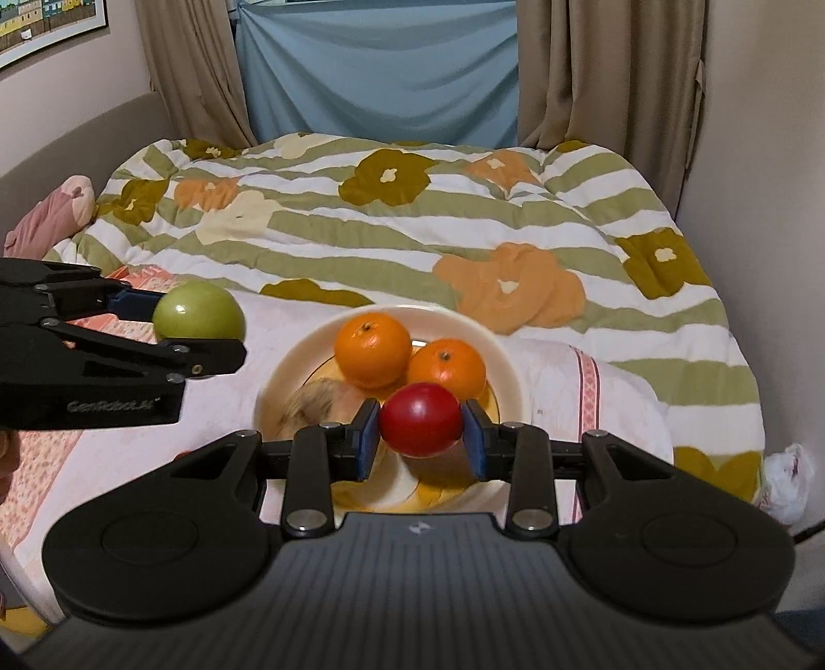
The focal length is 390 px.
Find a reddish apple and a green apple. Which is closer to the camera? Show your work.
Reddish apple: pixel (419, 419), depth ≈ 13.0 cm
Green apple: pixel (199, 310), depth ≈ 17.4 cm
Compare the depths: 13.0 < 17.4
Closer: reddish apple
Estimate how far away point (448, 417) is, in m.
0.132
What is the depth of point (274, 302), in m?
0.412
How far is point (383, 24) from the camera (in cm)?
110.8
